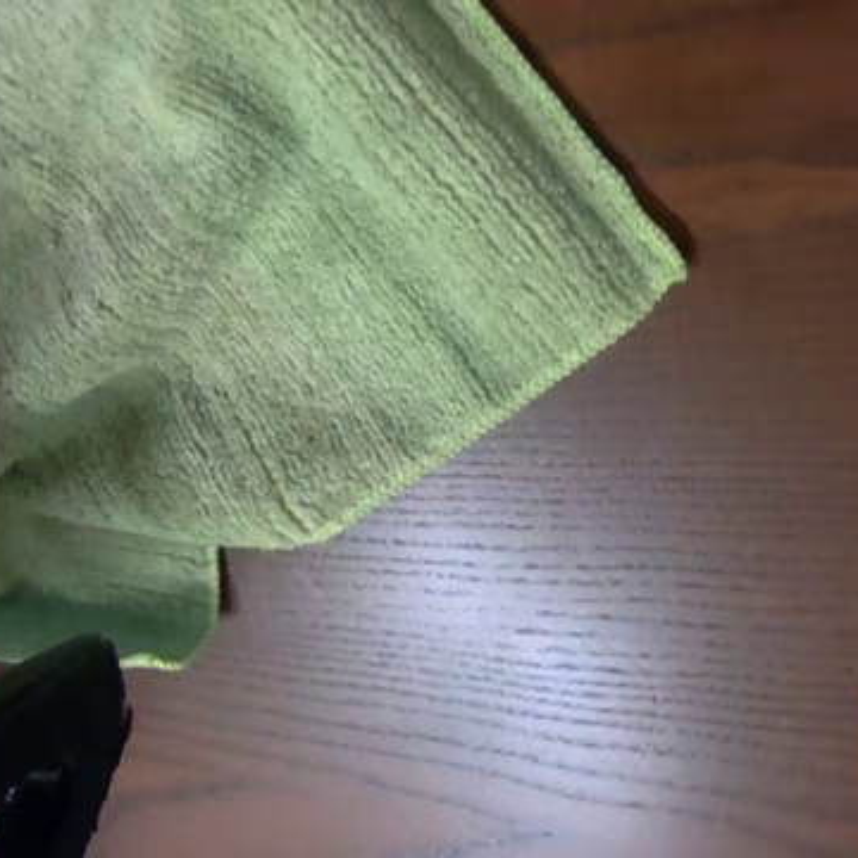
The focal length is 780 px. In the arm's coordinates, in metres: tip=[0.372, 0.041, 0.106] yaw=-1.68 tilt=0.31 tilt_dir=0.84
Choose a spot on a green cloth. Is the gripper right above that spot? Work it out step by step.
Green cloth: at (184, 251)
Where the gripper would land: (605, 456)
Error right in the picture: about -0.120 m
Error up in the picture: about 0.050 m
Picture right, in the arm's axes = (cos(yaw), sin(yaw)) = (cos(-1.68), sin(-1.68)) = (-0.109, -0.994)
Picture up, in the arm's axes = (-sin(yaw), cos(yaw)) = (0.994, -0.109)
Move = error right * picture right + error up * picture up = -0.120 * (-0.109, -0.994) + 0.050 * (0.994, -0.109) = (0.063, 0.114) m
Goal = tip + move = (0.372, 0.041) + (0.063, 0.114) = (0.435, 0.155) m
Length of the move = sqrt(0.063^2 + 0.114^2) = 0.130 m
Lined up (within 0.02 m)? 0.130 >= 0.02, so no
